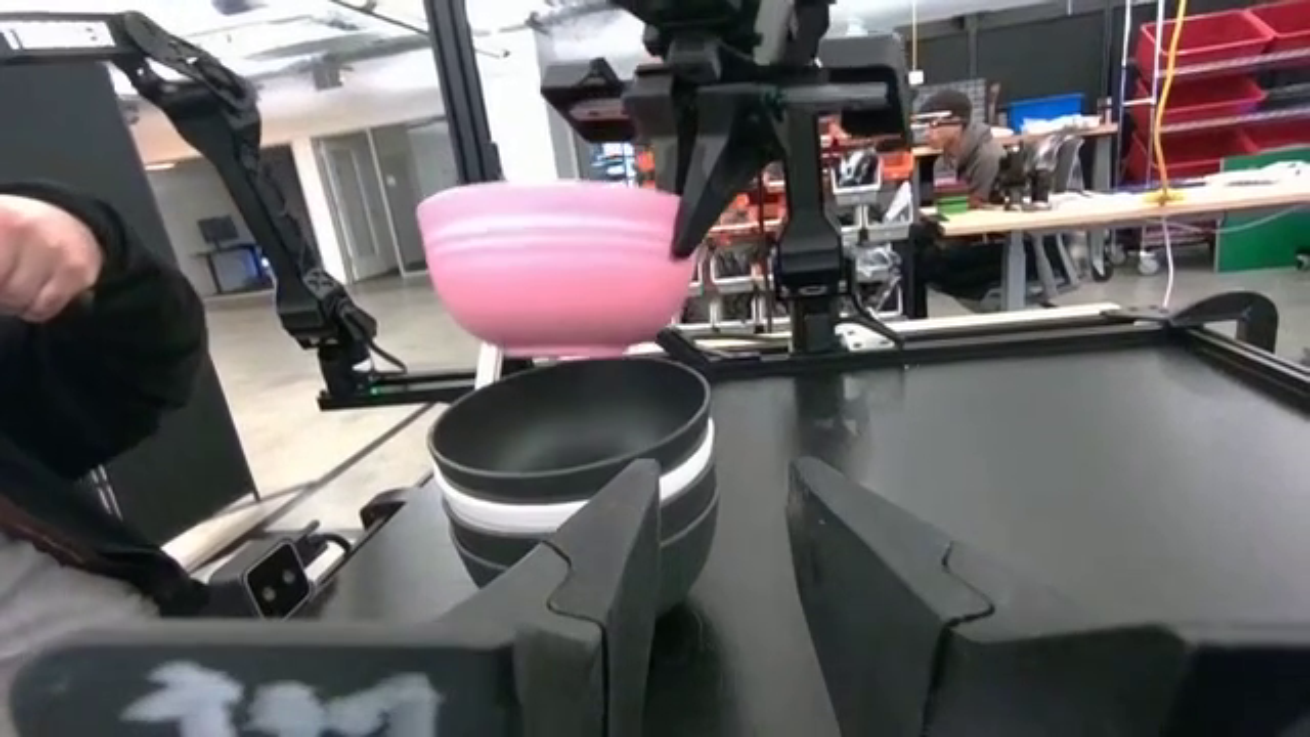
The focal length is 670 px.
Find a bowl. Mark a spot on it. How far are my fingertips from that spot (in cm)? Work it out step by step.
Where the fingertips would meet: at (721, 484), depth ≈ 10.9 cm
Bowl: at (553, 254), depth ≈ 29.1 cm
Forward = object depth − fingertip depth = 29.1 − 10.9 = 18.2 cm
Right of the fingertips ≈ -5.6 cm
Down from the fingertips ≈ -7.0 cm
Straight-line distance = √(forward² + right² + down²) = √(18.2² + (-5.6)² + (-7.0)²) = 20.3 cm
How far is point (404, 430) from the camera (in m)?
3.31
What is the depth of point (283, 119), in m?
5.01
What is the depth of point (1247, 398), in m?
0.55
